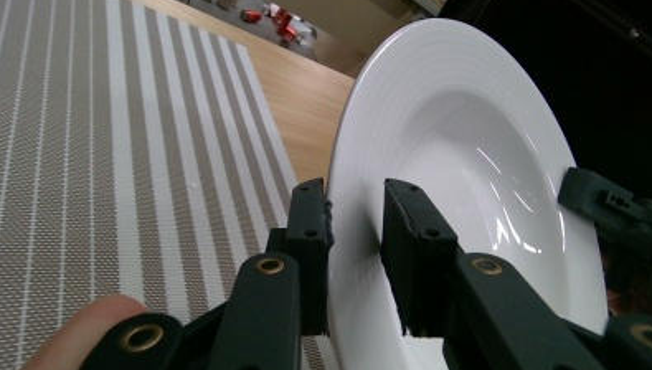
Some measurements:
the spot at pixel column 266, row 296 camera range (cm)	6.1
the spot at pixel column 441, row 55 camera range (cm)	15.9
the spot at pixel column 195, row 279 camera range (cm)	21.0
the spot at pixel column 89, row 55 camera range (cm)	27.1
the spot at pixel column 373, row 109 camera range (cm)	11.2
